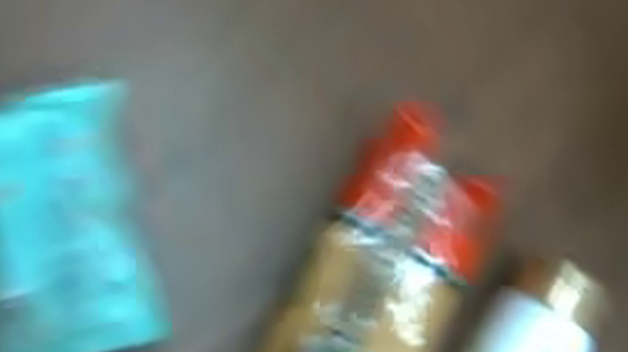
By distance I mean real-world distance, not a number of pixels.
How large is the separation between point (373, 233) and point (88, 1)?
0.184 m

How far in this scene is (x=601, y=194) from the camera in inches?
17.41

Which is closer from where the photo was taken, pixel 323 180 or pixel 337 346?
pixel 337 346

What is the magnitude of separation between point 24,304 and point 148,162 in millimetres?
94

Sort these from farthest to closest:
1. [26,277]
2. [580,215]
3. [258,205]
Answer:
1. [580,215]
2. [258,205]
3. [26,277]

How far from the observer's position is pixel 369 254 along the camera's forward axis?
1.171ft

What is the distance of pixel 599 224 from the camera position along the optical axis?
1.442ft

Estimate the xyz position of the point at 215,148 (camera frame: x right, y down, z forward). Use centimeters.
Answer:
(-5.2, -1.4, 38.4)

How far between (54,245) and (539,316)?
23.7 centimetres

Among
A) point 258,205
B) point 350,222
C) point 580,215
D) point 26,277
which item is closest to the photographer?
point 26,277

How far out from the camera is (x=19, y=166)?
0.328 m

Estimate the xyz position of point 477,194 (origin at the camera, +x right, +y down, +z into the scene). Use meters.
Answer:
(0.080, 0.010, 0.379)

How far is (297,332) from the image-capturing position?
34.9cm

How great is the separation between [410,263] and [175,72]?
15.2 cm

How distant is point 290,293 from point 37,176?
0.459 ft

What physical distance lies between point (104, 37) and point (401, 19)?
0.160 meters

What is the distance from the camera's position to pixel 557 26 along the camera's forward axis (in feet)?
1.466

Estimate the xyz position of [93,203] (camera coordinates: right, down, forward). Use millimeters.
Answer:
(-103, 13, 341)

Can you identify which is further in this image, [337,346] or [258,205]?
[258,205]

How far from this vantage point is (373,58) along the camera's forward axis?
0.414 meters

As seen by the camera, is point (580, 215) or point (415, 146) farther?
point (580, 215)

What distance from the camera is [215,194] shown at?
0.382m

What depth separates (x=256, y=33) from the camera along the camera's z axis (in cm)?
39.7
